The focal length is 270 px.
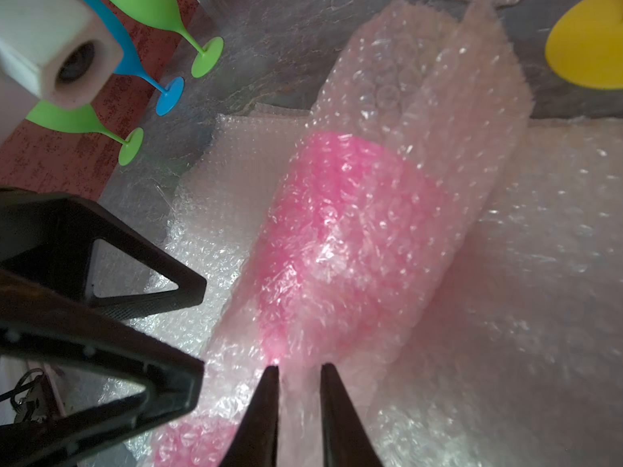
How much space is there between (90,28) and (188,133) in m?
0.336

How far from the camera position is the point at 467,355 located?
0.454ft

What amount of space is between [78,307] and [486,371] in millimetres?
163

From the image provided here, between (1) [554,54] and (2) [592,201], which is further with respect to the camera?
(1) [554,54]

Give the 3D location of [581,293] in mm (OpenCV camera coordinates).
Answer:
(117, 24, 126)

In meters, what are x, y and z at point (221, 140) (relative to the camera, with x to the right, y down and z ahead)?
(-0.097, -0.093, 0.282)

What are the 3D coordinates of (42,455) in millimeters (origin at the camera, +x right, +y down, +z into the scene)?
(-69, 53, 65)

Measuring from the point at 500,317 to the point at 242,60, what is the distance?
415 mm

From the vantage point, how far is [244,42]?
39.7 centimetres

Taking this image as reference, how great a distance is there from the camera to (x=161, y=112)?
1.516 ft

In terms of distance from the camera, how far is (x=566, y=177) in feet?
0.461

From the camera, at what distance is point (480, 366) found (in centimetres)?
13.5

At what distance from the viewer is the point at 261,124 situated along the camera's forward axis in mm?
259

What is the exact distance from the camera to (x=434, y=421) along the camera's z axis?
137mm

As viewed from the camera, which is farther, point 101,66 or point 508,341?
point 508,341

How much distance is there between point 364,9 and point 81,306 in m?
0.349

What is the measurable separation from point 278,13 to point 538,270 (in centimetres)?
41.7

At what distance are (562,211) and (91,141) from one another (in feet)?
2.308

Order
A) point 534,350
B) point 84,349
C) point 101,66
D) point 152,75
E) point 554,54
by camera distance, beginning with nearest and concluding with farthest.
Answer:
point 84,349 < point 101,66 < point 534,350 < point 554,54 < point 152,75

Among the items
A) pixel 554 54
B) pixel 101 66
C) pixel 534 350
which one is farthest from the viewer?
pixel 554 54

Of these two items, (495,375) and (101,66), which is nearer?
(101,66)

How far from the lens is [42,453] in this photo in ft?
0.211

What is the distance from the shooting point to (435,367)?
144 millimetres
